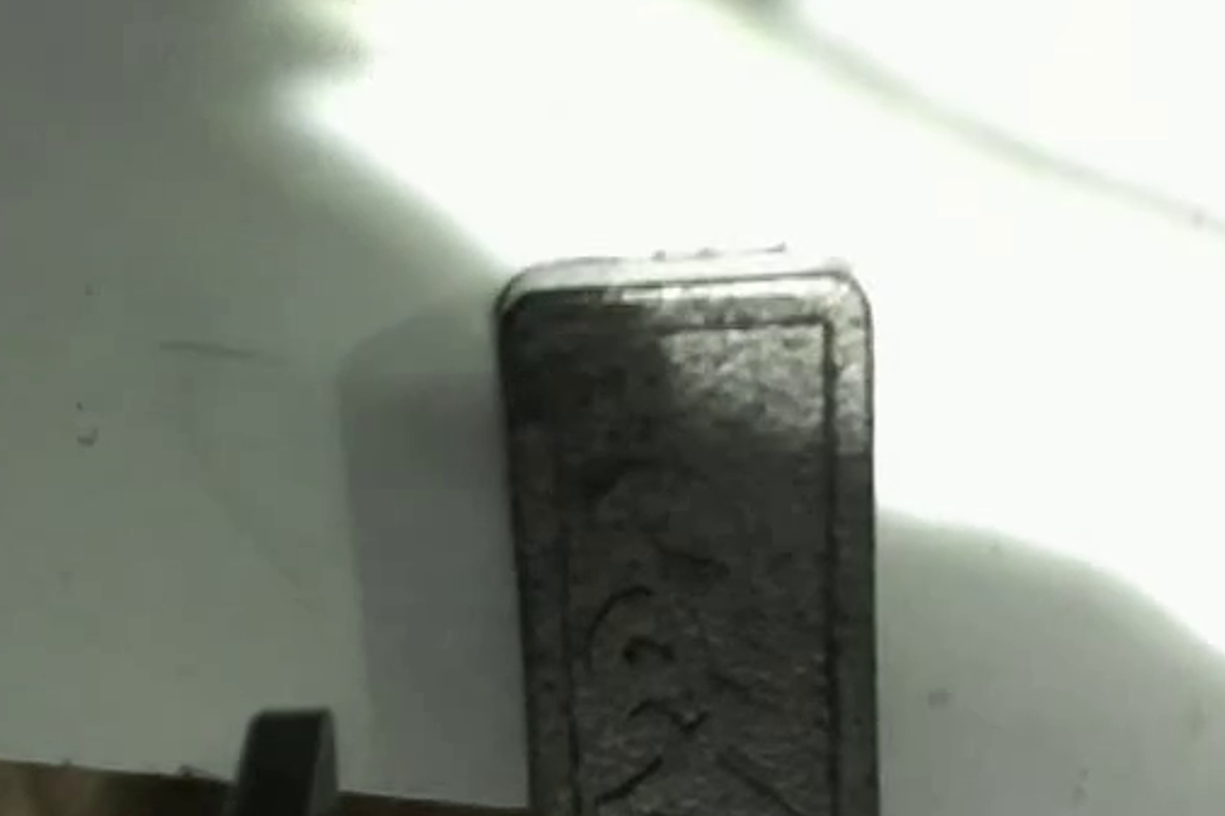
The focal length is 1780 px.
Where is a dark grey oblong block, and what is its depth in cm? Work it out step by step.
Location: (688, 371)
Endpoints: (525, 686), (871, 679)
Size in the image = sqrt((871 - 525)^2 + (686 - 679)^2) = 346 px
Physical size ≈ 4.7 cm
Depth = focal length * physical size / size in the image = 1780 * 4.7 / 346 = 24.2 cm
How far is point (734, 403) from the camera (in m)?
0.23
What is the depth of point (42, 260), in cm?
26.9
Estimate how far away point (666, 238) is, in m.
0.26
